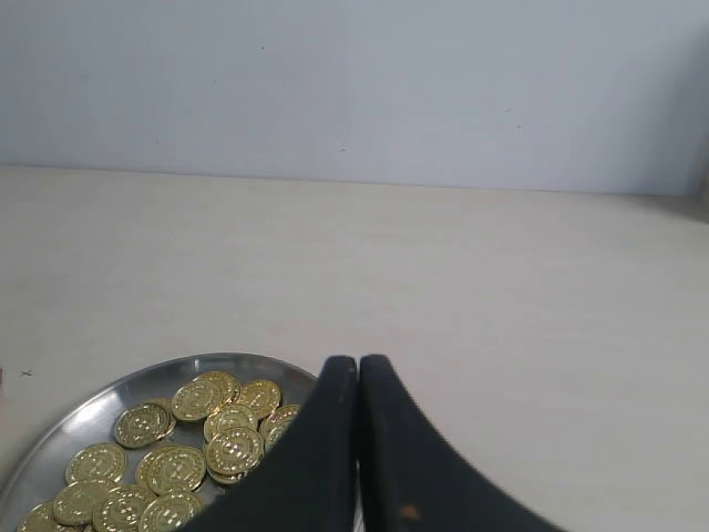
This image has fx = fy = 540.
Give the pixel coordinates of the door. not found
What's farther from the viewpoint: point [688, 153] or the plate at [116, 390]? point [688, 153]
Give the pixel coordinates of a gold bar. no gold bar in view
